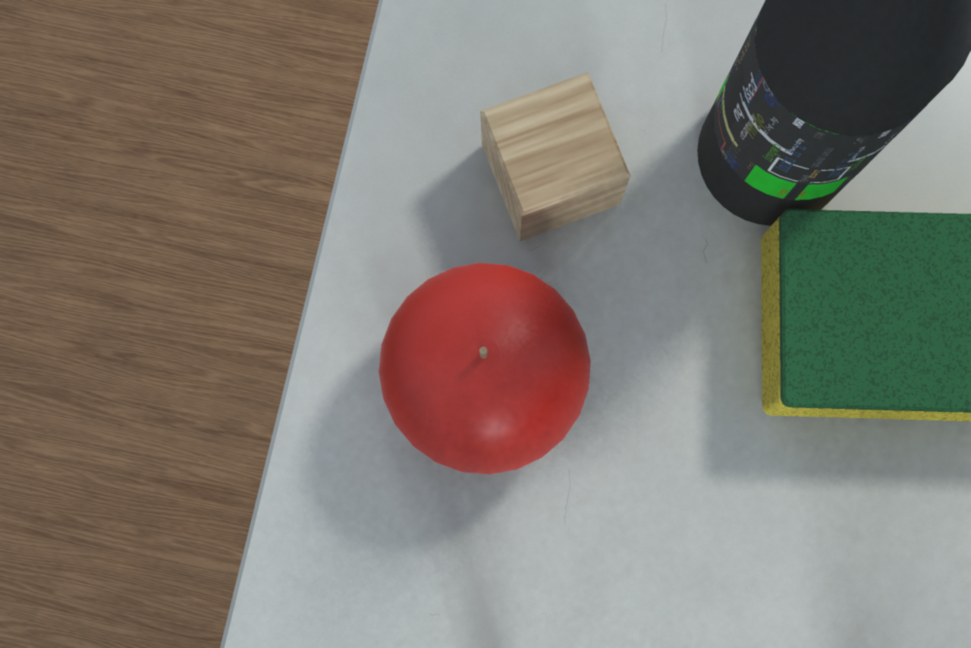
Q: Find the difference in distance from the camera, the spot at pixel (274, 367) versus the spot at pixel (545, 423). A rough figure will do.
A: Roughly 974 mm
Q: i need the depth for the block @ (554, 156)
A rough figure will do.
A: Roughly 458 mm
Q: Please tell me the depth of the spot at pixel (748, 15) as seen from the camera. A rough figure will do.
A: Roughly 511 mm
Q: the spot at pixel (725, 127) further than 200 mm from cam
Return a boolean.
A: True
